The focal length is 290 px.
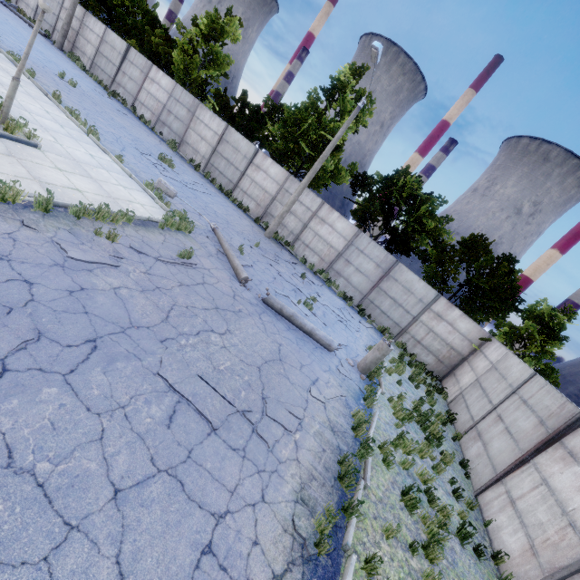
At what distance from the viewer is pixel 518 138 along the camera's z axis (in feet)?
234

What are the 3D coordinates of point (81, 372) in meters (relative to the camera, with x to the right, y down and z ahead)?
(-2.93, 1.15, 4.07)

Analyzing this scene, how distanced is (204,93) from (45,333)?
27671mm

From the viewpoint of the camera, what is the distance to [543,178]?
220 ft

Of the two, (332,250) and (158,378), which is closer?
(158,378)

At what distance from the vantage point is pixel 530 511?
6840mm

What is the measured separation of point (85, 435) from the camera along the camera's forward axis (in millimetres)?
3504

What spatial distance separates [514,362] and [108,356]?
1401 cm

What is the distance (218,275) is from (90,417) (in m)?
5.97

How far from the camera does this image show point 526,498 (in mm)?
7145

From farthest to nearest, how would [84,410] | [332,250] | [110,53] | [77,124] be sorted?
[110,53], [332,250], [77,124], [84,410]

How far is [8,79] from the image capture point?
11.3 m

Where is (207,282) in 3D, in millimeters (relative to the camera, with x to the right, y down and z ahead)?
(-2419, -225, 8461)

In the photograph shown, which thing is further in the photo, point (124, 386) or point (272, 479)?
point (272, 479)

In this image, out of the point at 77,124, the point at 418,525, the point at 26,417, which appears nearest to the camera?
the point at 26,417

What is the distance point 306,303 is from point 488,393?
26.8 feet

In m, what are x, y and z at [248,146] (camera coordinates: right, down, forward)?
(-2.75, -9.58, 19.34)

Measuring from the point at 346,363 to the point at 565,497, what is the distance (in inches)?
231

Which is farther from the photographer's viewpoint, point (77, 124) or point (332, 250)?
point (332, 250)

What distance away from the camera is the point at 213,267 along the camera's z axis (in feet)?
31.2

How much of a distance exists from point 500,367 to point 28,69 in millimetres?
24676

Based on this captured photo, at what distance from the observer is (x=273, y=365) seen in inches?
284

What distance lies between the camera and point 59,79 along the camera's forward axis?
1625 cm
